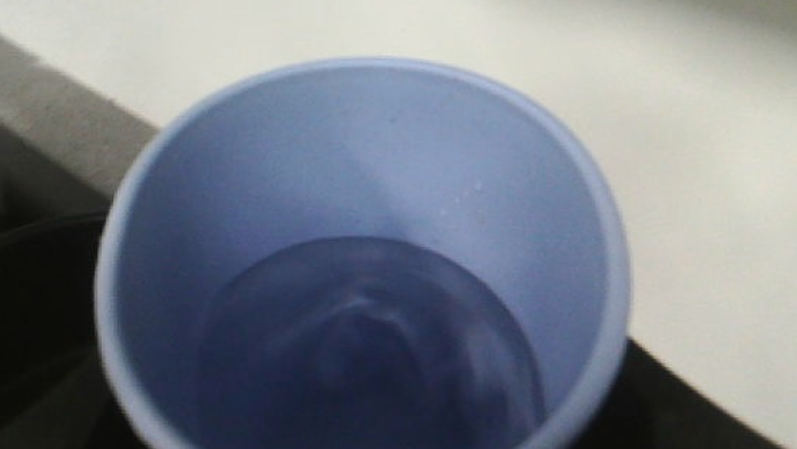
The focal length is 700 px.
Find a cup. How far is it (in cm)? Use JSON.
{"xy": [363, 172], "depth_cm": 13.8}
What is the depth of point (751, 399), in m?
0.419
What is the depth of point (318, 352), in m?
0.138
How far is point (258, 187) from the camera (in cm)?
13.2
